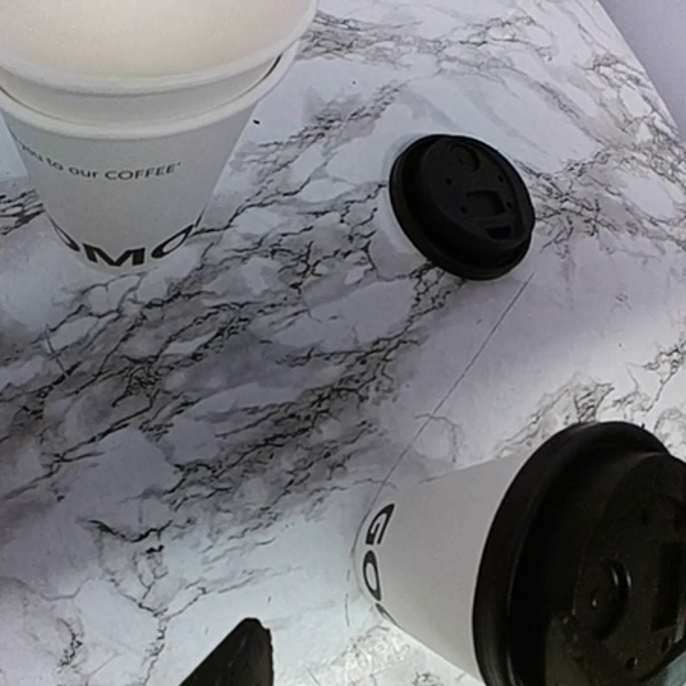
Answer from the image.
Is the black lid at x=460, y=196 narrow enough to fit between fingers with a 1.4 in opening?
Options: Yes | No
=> No
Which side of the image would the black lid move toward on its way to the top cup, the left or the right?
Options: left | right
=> left
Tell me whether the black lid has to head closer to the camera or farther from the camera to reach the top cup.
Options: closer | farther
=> closer
